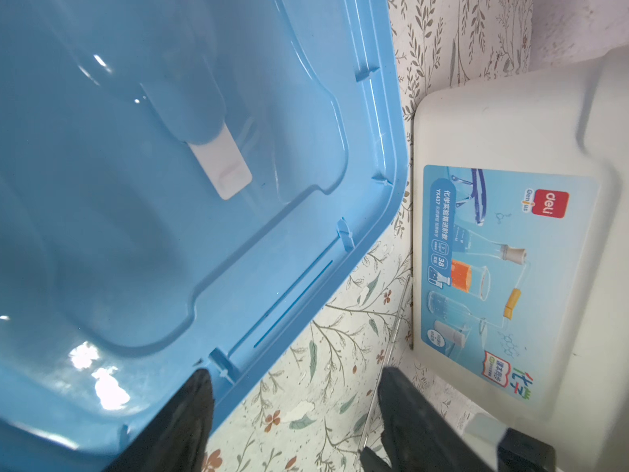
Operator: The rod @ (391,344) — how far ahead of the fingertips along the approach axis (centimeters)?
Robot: 14.0 centimeters.
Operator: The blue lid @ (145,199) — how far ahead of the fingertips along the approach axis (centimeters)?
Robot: 3.8 centimeters.
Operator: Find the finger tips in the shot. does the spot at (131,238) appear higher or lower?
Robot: The spot at (131,238) is higher in the shot.
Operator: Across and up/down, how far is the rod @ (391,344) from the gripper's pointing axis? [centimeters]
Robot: The gripper should go 10.0 centimeters right and 14.2 centimeters down.
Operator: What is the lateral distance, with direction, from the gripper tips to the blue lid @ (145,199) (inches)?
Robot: It's 2.3 inches left.
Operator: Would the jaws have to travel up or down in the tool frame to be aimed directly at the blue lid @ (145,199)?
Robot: Move the gripper up.
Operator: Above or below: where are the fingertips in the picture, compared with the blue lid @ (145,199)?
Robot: In the picture, the fingertips are below the blue lid @ (145,199).
